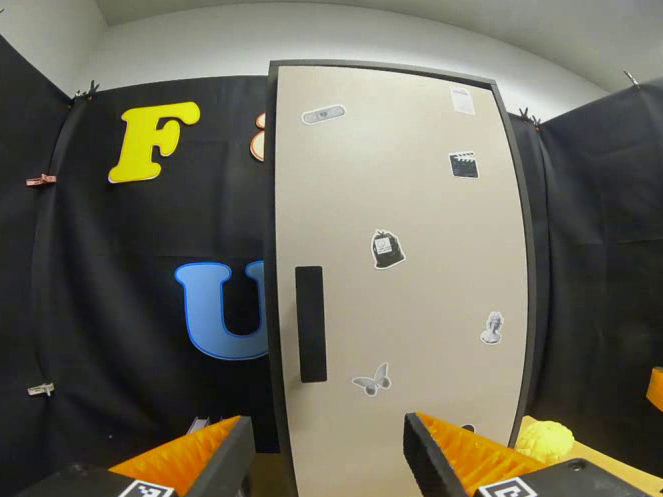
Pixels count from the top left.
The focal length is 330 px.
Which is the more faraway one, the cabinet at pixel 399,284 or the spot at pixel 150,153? The spot at pixel 150,153 is further.
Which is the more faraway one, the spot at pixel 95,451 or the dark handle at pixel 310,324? The spot at pixel 95,451 is further.
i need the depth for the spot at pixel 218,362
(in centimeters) The spot at pixel 218,362 sits about 78.2 centimeters away.
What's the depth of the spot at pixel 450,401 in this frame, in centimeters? Roughly 38.3 centimeters.
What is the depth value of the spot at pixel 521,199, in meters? Roughly 0.436 meters from the viewpoint.
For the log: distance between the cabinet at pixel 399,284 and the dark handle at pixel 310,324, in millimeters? Approximately 126 millimeters.
